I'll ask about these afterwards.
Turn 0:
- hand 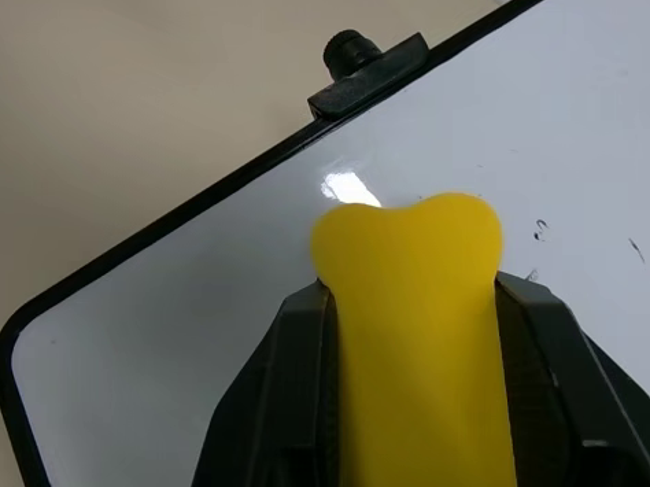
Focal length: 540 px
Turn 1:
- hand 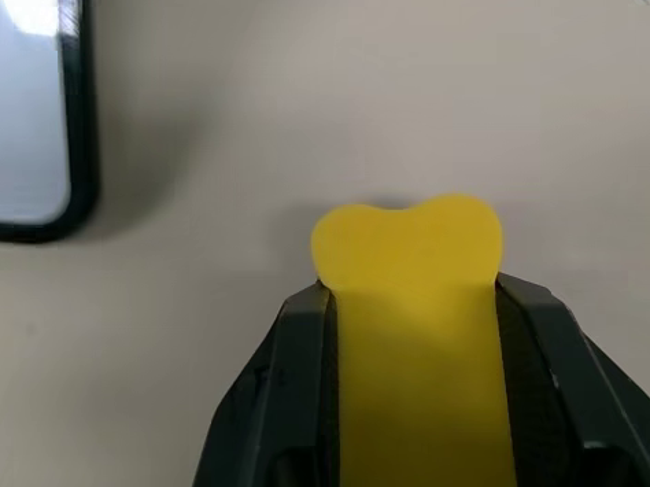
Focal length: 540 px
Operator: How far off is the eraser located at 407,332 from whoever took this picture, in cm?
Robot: 8.6
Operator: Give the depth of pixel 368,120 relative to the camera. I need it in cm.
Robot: 10.7
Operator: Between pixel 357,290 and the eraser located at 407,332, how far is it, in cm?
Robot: 1.1
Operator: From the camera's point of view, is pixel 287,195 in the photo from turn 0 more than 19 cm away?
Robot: no
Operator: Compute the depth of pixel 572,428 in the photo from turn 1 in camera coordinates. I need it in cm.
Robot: 6.1
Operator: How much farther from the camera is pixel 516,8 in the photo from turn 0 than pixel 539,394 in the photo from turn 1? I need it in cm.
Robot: 5.2
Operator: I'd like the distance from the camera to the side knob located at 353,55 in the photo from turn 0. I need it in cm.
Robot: 12.0
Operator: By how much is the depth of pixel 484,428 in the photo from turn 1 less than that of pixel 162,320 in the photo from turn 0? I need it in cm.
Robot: 2.6
